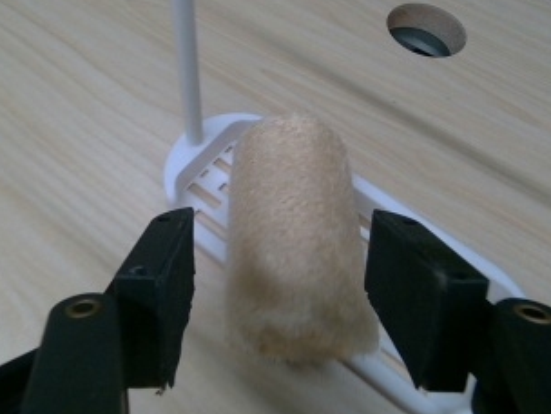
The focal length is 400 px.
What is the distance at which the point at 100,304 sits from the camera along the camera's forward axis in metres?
0.06

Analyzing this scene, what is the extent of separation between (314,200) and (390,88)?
0.404 ft

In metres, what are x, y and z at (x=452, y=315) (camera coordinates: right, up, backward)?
(0.030, -0.018, -0.070)

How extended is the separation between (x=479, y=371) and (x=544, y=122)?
0.20 meters

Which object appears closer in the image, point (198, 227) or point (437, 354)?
point (437, 354)

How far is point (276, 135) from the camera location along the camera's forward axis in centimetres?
14.1

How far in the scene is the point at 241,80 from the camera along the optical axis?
21.5cm

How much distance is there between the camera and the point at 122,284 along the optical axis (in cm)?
6.5

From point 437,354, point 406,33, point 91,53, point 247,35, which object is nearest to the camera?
point 437,354

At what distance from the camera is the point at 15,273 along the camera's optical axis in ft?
0.50

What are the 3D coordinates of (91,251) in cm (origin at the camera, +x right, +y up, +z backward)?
(-7.9, -1.9, -16.2)

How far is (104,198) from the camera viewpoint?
17.3 centimetres

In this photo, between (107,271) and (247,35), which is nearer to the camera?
(107,271)

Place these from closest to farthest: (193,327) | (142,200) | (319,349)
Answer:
(319,349), (193,327), (142,200)

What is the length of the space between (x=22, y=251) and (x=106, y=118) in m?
0.07

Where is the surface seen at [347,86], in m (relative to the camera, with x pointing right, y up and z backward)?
(0.039, 0.067, -0.222)

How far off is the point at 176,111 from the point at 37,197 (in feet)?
0.26

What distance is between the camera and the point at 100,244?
164mm

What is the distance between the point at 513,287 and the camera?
16.3cm

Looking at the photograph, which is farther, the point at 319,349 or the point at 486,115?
the point at 486,115

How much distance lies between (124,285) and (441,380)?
59 millimetres

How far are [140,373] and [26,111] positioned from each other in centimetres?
17.6

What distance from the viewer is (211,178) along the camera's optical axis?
7.18 inches
